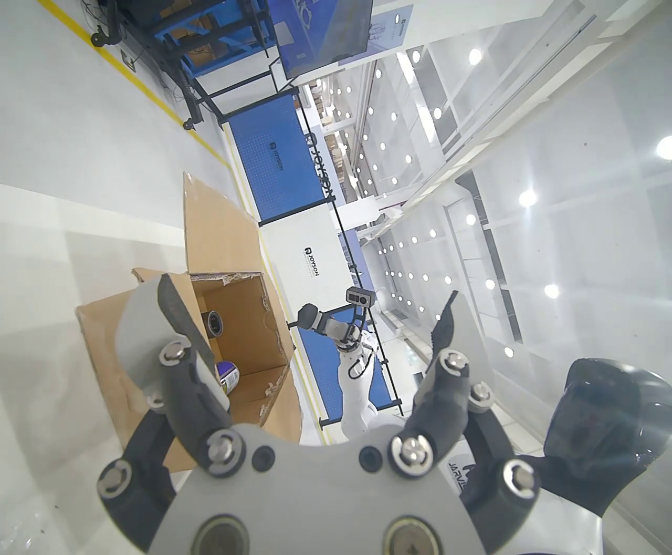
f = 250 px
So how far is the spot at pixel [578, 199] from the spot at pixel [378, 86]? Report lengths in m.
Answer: Straight line: 4.72 meters.
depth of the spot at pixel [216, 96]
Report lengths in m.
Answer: The camera is 2.81 meters from the spot at pixel [216, 96].
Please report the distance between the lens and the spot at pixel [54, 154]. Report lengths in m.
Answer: Around 0.92 meters.
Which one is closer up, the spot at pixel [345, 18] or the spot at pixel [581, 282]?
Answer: Going with the spot at pixel [345, 18].
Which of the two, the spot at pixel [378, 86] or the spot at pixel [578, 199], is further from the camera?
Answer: The farther one is the spot at pixel [378, 86].
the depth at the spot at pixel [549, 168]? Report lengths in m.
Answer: The spot at pixel [549, 168] sits about 3.59 meters away.
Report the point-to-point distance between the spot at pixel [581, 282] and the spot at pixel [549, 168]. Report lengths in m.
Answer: It's about 1.79 meters.
